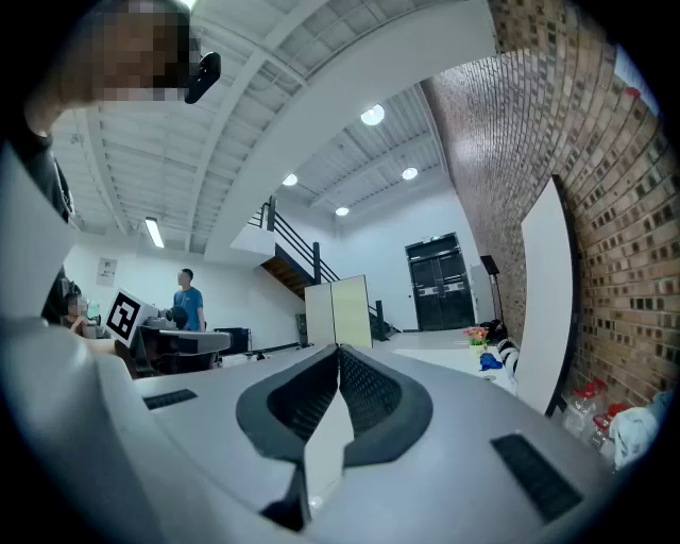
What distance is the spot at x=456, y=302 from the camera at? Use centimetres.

Somewhere near 465.3 centimetres.

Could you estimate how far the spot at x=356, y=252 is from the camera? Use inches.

It's about 286.3 inches away.

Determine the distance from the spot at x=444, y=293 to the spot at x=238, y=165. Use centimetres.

Looks like 633.3 centimetres.

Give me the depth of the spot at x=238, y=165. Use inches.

Its depth is about 62.7 inches.

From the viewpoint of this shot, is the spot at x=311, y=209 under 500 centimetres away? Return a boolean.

false

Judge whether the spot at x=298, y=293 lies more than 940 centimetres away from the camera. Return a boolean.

false

